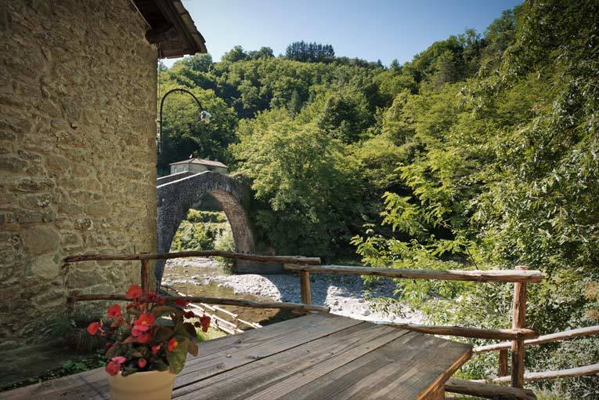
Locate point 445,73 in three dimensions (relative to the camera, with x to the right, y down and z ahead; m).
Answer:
(9.84, -8.50, 22.95)

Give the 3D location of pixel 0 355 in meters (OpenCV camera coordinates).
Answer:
(-2.26, 1.17, 2.58)

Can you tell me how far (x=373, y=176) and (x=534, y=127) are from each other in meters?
12.9

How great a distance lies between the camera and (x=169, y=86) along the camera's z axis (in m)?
29.9

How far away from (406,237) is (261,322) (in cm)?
1036

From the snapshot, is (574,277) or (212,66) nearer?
(574,277)

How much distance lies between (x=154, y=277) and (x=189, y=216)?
68.0 feet

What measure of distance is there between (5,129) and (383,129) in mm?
19490

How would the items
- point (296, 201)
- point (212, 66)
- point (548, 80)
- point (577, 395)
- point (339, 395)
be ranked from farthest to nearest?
point (212, 66), point (296, 201), point (548, 80), point (577, 395), point (339, 395)

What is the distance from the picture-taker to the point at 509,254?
178 inches

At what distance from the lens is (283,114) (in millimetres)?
28391

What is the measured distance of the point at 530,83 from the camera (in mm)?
12656

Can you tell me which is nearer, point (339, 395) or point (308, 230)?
point (339, 395)

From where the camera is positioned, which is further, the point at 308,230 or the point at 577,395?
the point at 308,230

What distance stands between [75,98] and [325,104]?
2149 cm

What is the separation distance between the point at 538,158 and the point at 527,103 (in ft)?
37.0

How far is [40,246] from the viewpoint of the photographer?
113 inches

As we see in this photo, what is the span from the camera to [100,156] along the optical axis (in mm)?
3434

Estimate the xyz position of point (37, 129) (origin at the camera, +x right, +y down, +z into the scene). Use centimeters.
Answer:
(-218, -58, 285)

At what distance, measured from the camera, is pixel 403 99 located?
22.5 meters

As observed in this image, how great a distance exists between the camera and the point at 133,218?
385 cm

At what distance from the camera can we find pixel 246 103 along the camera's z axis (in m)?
36.8

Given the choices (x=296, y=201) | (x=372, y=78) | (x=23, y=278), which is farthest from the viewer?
(x=372, y=78)
